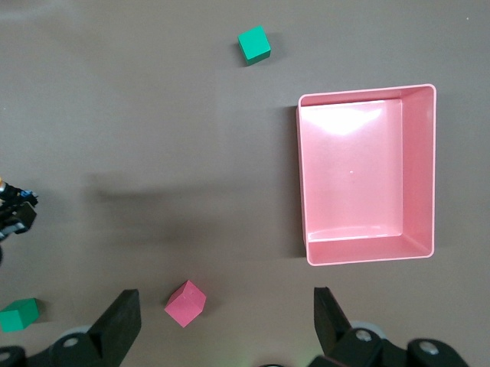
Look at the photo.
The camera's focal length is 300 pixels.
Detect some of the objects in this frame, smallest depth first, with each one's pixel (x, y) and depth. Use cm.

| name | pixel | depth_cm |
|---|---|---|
| green cube | [255, 47] | 55.9 |
| pink cube | [187, 302] | 62.9 |
| pink plastic bin | [367, 157] | 63.0 |
| green cube | [20, 314] | 65.7 |

